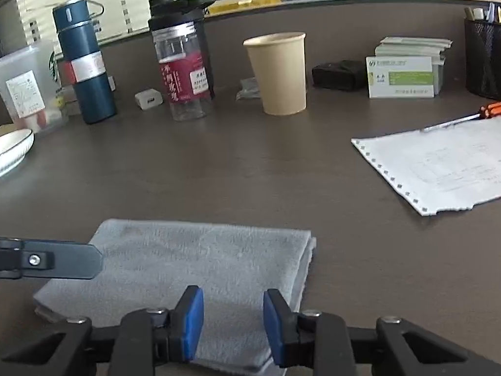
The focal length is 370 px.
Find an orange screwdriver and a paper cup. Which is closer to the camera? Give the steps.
Orange screwdriver: at (498, 108), depth ≈ 32.6 cm
Paper cup: at (276, 55), depth ≈ 39.6 cm
Depths: 32.6 < 39.6
Closer to the camera: orange screwdriver
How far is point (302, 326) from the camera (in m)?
0.097
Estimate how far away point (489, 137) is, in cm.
29.0
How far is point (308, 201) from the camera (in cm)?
26.6
